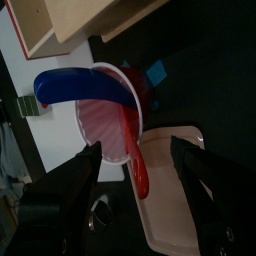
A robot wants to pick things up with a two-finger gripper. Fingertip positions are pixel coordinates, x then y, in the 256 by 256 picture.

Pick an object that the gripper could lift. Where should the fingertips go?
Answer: [[93, 199], [110, 229]]

